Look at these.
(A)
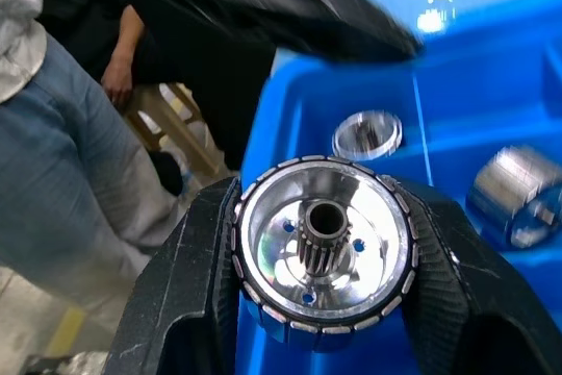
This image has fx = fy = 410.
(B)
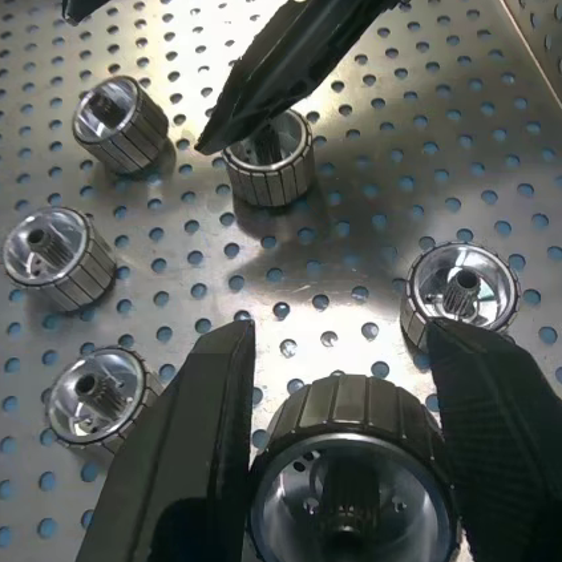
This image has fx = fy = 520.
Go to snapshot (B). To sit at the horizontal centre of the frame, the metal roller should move right.
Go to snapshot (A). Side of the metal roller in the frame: right.
